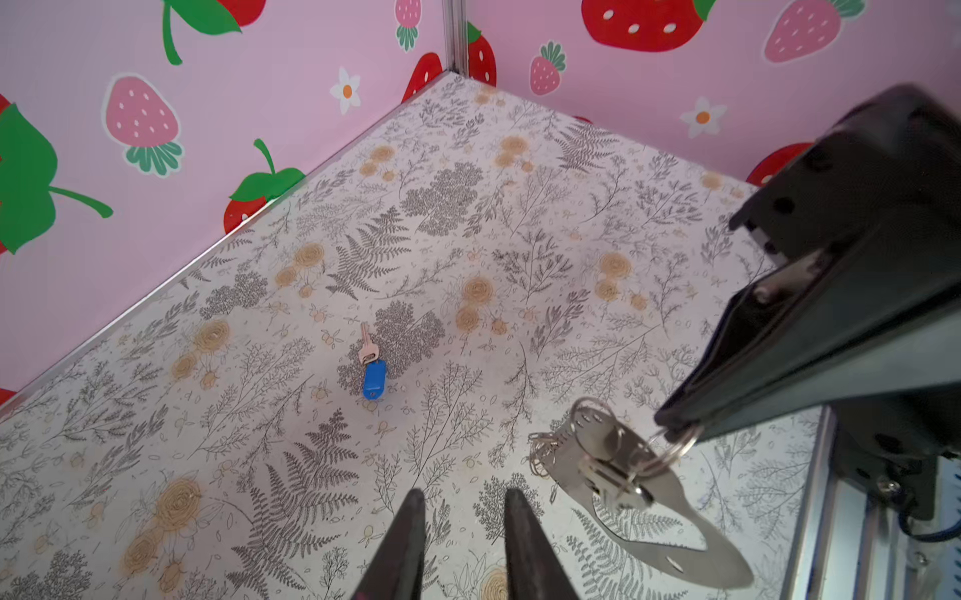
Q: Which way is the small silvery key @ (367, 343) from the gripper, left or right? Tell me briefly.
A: Easy: left.
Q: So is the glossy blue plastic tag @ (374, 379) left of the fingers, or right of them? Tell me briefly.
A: Going by the photo, left.
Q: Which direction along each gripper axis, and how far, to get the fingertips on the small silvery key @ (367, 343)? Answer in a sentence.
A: The hand-frame displacement from the fingertips to the small silvery key @ (367, 343) is 11.2 cm to the left, 11.7 cm down and 27.8 cm forward.
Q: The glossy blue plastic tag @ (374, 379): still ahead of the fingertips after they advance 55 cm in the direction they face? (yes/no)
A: no
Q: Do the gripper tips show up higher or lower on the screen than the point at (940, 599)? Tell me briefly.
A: In the picture, the gripper tips appear higher than the point at (940, 599).
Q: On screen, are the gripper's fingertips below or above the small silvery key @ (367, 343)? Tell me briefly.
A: The gripper's fingertips appear below the small silvery key @ (367, 343) in the image.
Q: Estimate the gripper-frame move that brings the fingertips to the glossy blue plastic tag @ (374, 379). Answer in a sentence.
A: Go 9.6 cm to the left, 13.5 cm down and 23.7 cm forward.
